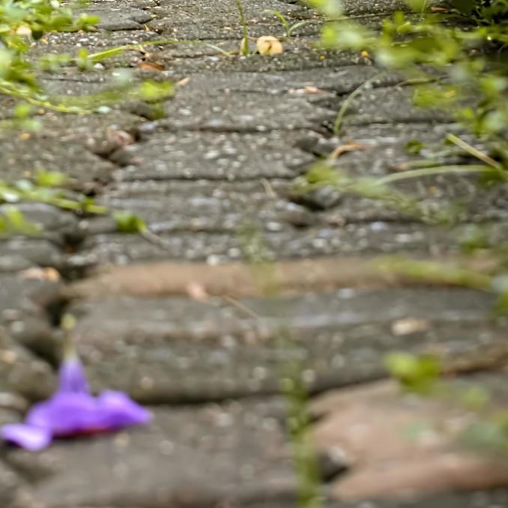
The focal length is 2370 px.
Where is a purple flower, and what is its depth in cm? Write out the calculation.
Location: (73, 411)
Endpoints: (1, 429), (133, 400)
Apparent size = √((133 − 1)² + (429 − 400)²) = 135 px
Physical size ≈ 6.0 cm
Depth = focal length × physical size ÷ apparent size = 2370 × 6.0 ÷ 135 = 105.3 cm
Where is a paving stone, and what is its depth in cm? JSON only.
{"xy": [277, 342], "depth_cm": 111.0}
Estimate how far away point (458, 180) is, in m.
1.29
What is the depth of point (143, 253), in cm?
121.9
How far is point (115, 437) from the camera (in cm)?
104.1
